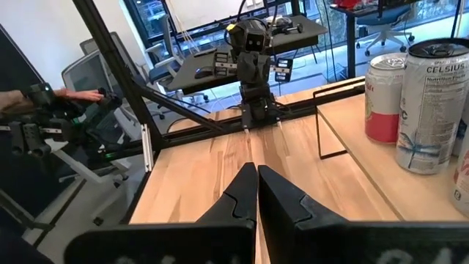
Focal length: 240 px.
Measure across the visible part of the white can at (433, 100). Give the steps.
Physical size ≈ 15.8 cm
Endpoints: (425, 173), (440, 39)
Size in the image = √((440 − 425)² + (173 − 39)²) = 135 px
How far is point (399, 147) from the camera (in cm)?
30.9
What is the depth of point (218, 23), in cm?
321.8
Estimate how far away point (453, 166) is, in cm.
30.0
